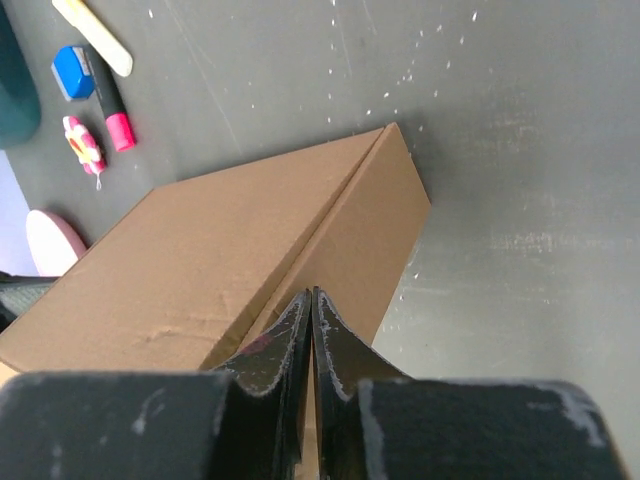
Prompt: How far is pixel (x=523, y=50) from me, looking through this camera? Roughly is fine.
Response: Approximately 187 mm.

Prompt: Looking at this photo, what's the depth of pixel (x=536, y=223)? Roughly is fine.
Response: Approximately 210 mm.

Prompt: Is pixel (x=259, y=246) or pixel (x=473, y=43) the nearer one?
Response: Pixel (x=259, y=246).

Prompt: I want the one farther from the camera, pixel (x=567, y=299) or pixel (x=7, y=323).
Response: Pixel (x=7, y=323).

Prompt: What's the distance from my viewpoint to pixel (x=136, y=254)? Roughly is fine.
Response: Approximately 248 mm.

